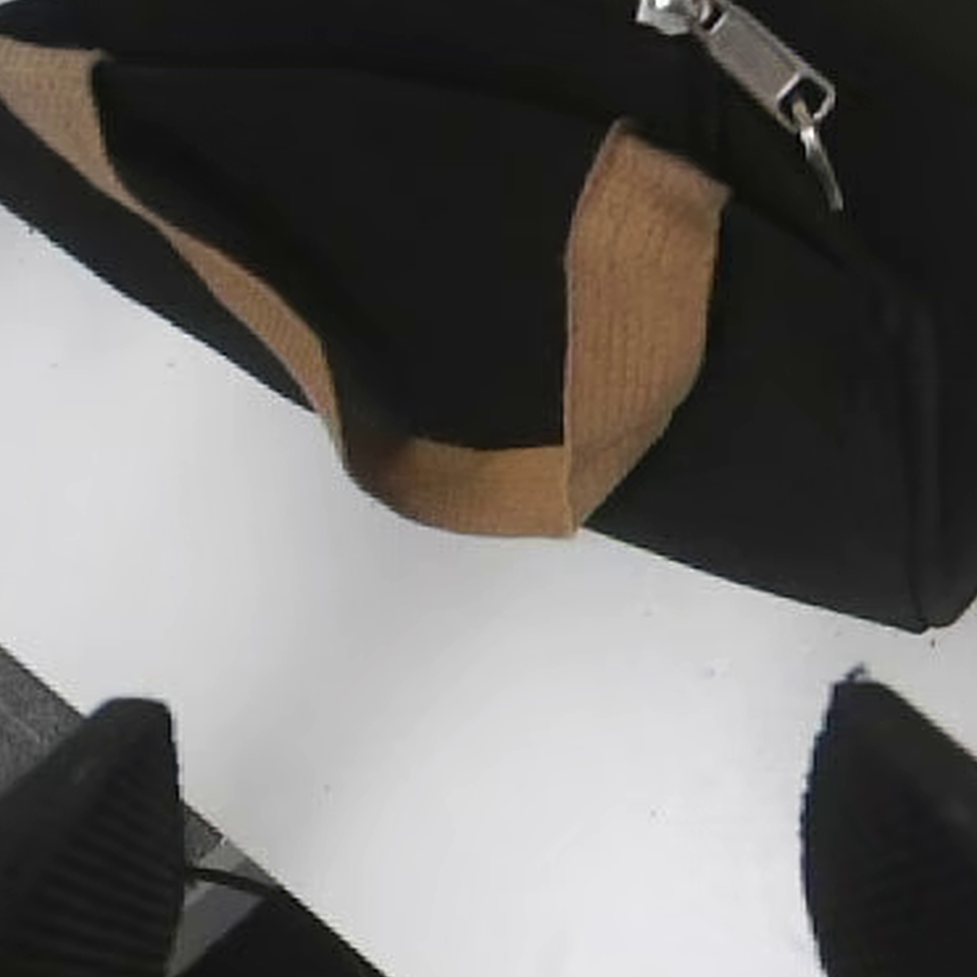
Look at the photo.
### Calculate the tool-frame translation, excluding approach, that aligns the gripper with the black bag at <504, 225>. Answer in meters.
Right 0.005 meters, then up 0.022 meters.

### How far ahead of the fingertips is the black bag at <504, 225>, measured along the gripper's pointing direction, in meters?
0.154 meters.

